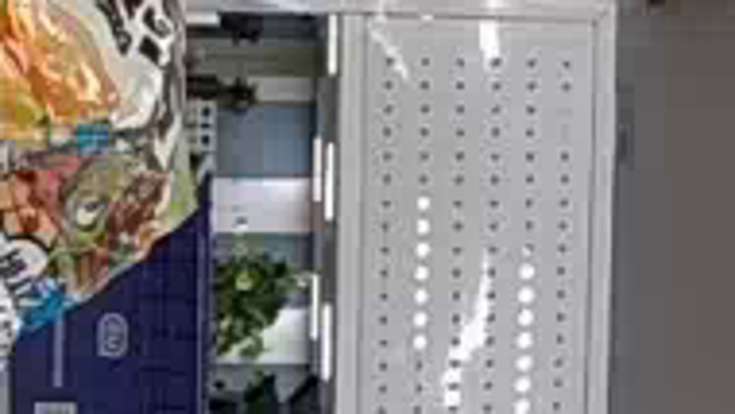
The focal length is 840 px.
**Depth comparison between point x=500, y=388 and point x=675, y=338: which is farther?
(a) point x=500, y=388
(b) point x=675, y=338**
b

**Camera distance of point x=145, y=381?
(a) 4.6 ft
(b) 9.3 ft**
a

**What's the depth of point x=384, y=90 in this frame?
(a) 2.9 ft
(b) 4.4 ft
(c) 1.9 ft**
c

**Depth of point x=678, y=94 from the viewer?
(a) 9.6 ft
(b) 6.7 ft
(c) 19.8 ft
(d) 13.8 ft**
a

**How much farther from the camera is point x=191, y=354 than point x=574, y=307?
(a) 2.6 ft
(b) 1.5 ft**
a

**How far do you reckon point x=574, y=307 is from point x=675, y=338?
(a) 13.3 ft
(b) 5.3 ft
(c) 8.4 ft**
c

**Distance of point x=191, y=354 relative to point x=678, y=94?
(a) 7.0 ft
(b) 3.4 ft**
a

